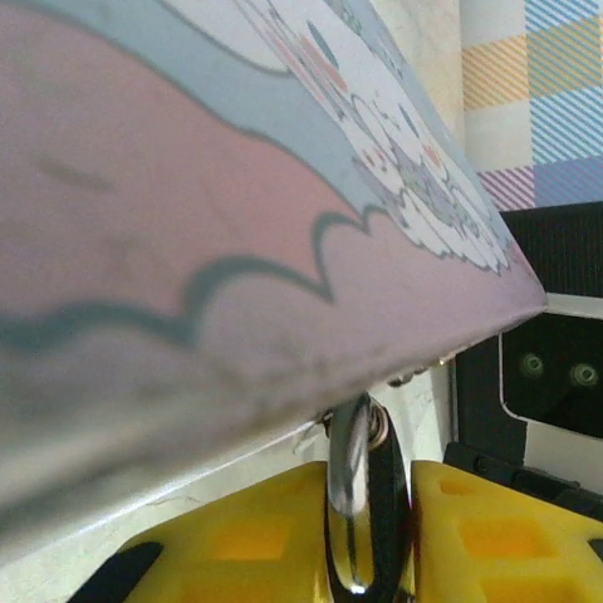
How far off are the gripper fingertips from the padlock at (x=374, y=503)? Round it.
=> 2 centimetres
